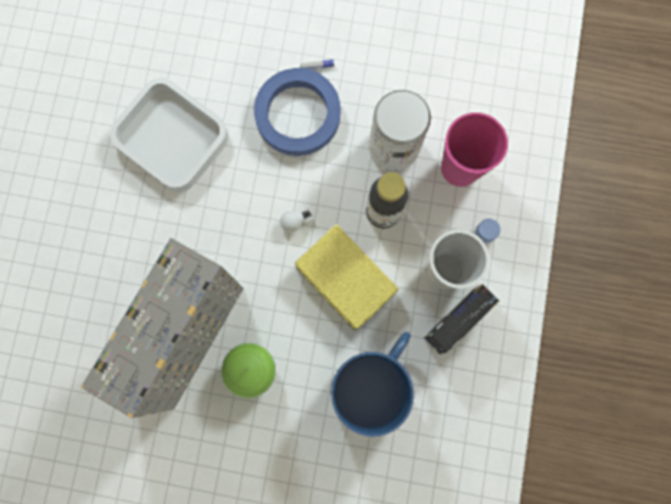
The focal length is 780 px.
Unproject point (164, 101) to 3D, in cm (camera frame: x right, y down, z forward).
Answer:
(-22.3, -19.6, 100.6)

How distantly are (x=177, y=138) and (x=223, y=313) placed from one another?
0.242 m

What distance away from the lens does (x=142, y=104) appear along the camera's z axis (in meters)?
0.997

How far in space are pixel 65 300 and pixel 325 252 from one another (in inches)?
13.03

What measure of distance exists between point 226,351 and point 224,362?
0.048 meters

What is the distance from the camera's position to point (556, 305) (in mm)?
1872

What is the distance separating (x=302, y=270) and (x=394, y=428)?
0.703 ft

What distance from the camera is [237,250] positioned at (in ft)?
3.215

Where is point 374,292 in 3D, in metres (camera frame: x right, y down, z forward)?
(0.046, 0.047, 0.935)

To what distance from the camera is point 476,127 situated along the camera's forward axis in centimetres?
92.5

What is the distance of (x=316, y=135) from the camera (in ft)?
3.211

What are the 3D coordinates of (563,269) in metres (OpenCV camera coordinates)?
(0.541, 0.040, 1.885)

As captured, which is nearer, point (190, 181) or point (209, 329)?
point (209, 329)

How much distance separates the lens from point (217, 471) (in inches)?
36.96

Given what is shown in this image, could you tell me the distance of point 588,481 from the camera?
1.811m

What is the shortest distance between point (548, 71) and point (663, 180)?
1.039 m

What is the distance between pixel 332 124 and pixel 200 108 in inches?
6.63

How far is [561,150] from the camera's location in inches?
39.47

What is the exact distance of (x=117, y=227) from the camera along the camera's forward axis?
3.226 ft
